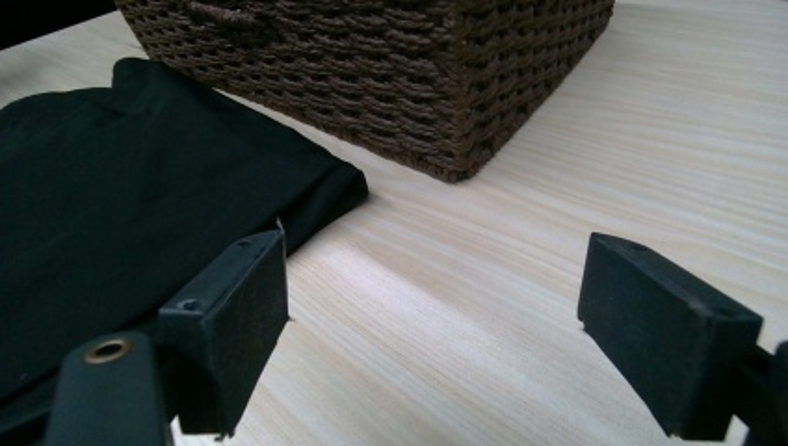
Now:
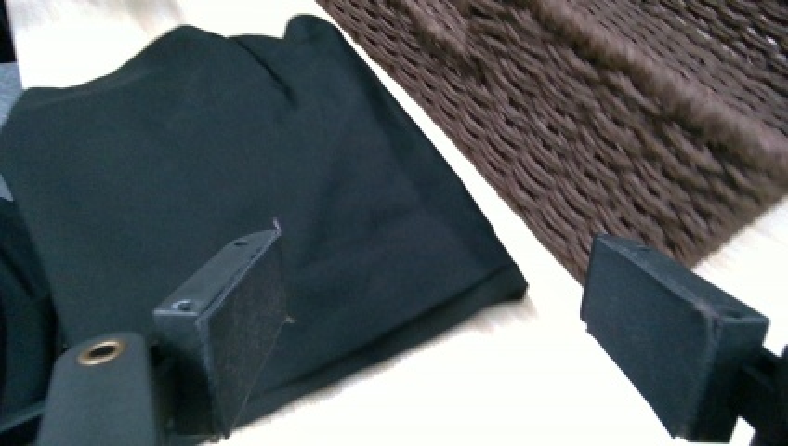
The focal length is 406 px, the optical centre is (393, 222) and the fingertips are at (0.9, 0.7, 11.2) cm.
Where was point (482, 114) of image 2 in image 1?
[292, 68]
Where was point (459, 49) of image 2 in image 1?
[251, 20]
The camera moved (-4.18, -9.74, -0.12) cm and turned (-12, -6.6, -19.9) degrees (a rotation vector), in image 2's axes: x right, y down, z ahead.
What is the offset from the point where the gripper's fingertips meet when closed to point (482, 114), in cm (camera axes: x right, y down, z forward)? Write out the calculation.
Same point in image 1: (292, 68)
Lens distortion: small
With the camera's turn undone = (292, 68) rotated by (12, 6.6, 19.9) degrees = (410, -55)
Disparity in y = -55 - 114 = -169 px
Pixels from centre = -55 - 222 = -277 px
Depth = (focal length × move down - pixels from centre × move ahead) / disparity = (406 × (-9.74) - (-277) × (-0.12)) / (-169) = (-3954.44 - 33.24) / (-169) = -3987.68 / (-169) = 23.6 cm
Right of the camera = (x - centre x) × depth / focal length = (482 - 393) × 23.6 / 406 = 5.2 cm
Down from the camera = (y - centre y) × depth / focal length = (114 - 222) × 23.6 / 406 = -6.3 cm
From the fingertips = (right, down, depth) - fingertips = (5.2, -6.3, 23.6) - (0.9, 0.7, 11.2) = (4.3, -7.0, 12.4) cm
Would the fingertips close on that exact spot? no
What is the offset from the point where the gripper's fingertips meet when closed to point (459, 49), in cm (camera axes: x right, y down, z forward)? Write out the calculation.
Same point in image 1: (251, 20)
Lens distortion: small
With the camera's turn undone = (251, 20) rotated by (12, 6.6, 19.9) degrees = (385, -127)
Disparity in y = -127 - 49 = -176 px
Pixels from centre = -127 - 222 = -349 px
Depth = (focal length × move down - pixels from centre × move ahead) / disparity = (406 × (-9.74) - (-349) × (-0.12)) / (-176) = (-3954.44 - 41.88) / (-176) = -3996.32 / (-176) = 22.7 cm
Right of the camera = (x - centre x) × depth / focal length = (459 - 393) × 22.7 / 406 = 3.7 cm
Down from the camera = (y - centre y) × depth / focal length = (49 - 222) × 22.7 / 406 = -9.7 cm
From the fingertips = (right, down, depth) - fingertips = (3.7, -9.7, 22.7) - (0.9, 0.7, 11.2) = (2.8, -10.4, 11.5) cm
Would the fingertips close on that exact spot? no
